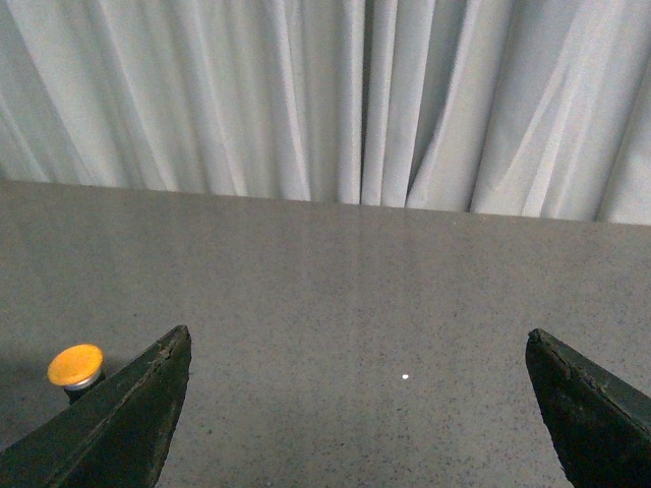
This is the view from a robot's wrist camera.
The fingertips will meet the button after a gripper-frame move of 7.8 inches to the left, 6.4 inches down and 5.6 inches forward.
